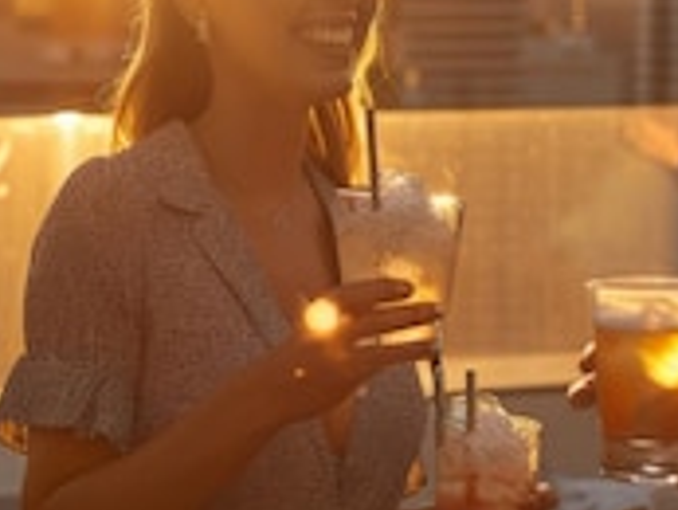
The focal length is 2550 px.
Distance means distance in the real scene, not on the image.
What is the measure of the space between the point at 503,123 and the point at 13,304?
1.39m

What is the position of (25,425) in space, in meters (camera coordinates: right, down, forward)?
(-0.34, 0.19, 2.82)

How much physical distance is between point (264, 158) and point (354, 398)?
321 millimetres

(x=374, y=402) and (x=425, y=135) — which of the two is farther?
(x=425, y=135)

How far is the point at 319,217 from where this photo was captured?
3.08 meters

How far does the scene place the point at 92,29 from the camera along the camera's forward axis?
52.9 metres

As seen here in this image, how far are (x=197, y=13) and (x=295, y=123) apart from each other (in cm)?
18

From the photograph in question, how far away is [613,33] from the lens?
65.5m

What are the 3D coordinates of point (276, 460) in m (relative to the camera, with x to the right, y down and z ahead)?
(-0.07, 0.23, 2.84)

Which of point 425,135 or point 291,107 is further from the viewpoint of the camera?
point 425,135

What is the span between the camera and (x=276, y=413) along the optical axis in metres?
2.62

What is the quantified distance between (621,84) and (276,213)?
69.4 m

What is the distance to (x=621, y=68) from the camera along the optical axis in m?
76.8

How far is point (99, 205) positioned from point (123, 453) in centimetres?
29

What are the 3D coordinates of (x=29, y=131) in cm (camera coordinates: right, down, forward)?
(-78, -31, 644)

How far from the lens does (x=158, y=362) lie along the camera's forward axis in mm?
2853

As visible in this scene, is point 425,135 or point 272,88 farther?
point 425,135

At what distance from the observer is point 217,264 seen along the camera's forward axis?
9.49 ft

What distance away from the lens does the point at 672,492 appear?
215 cm

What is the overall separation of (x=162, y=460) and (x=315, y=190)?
552 mm

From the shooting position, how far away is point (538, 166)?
23.1 ft
